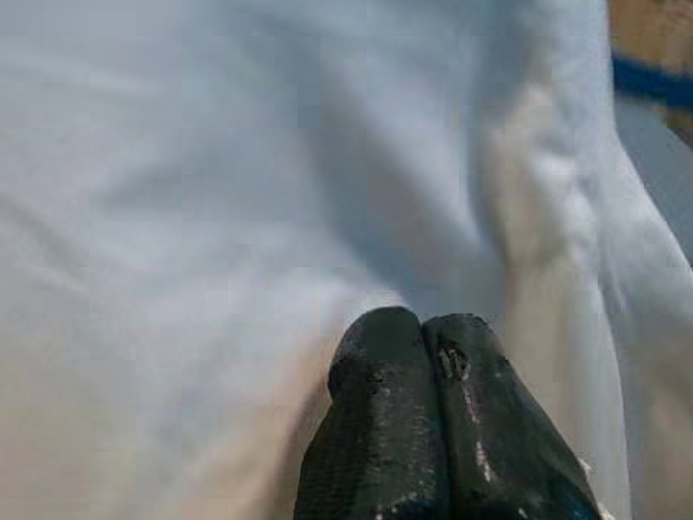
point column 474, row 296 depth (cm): 11.8
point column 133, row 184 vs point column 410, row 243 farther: point column 410, row 243
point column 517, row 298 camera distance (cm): 12.0
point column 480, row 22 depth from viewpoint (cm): 10.7
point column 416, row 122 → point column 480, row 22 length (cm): 2.1
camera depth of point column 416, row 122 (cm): 10.9
